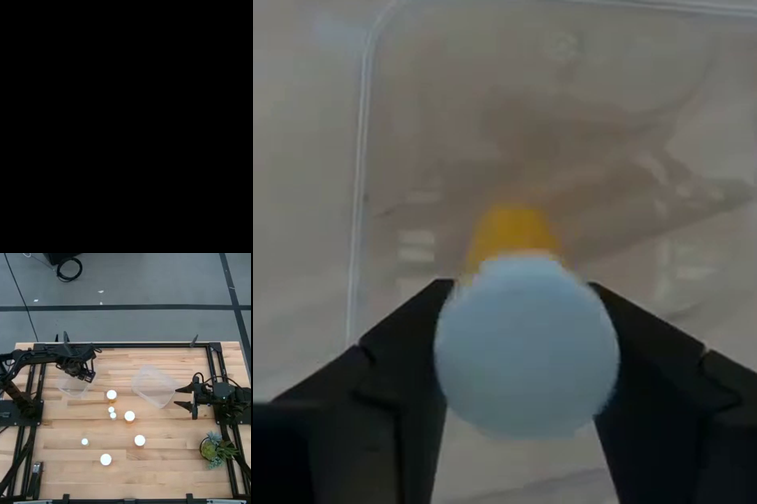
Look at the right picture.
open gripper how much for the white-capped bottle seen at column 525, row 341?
1.1 in
